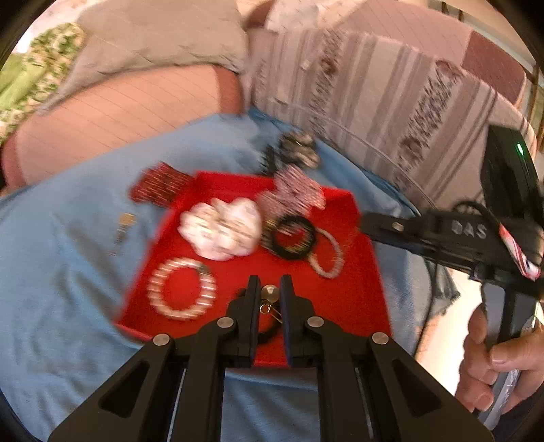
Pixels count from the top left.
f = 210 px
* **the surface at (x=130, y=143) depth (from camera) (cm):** 40.7
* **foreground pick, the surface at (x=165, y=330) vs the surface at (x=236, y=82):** surface at (x=165, y=330)
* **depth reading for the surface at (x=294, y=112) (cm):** 51.9
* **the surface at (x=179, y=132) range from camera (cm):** 47.2
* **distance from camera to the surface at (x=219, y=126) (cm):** 50.6
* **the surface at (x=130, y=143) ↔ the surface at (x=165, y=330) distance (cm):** 46.7
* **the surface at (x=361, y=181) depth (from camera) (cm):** 35.1
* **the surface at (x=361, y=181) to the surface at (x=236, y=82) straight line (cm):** 53.0
